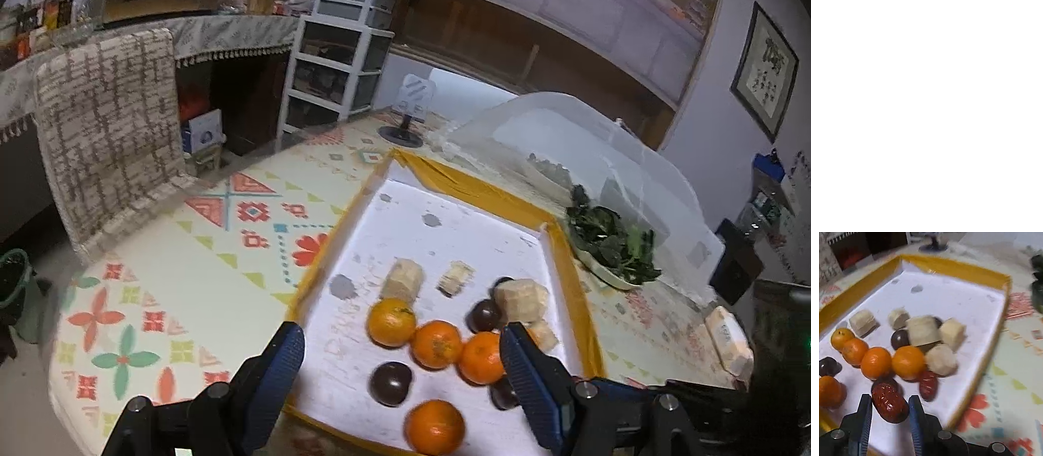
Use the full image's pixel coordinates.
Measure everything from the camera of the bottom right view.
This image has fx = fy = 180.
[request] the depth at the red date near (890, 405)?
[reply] 0.117 meters.
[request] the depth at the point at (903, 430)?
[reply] 0.158 meters.
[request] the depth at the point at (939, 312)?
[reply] 0.272 meters.
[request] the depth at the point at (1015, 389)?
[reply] 0.187 meters.
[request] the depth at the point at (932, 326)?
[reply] 0.194 meters.
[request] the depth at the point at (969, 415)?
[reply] 0.171 meters.
